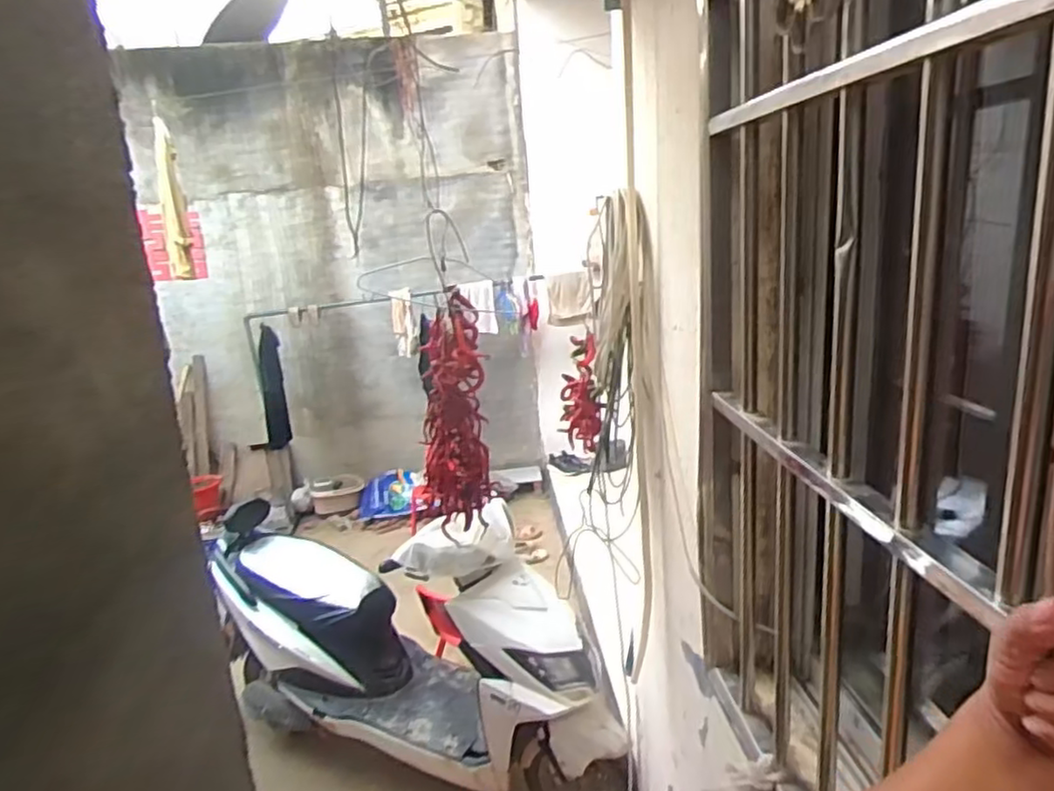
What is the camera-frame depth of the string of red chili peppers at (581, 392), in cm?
155.7
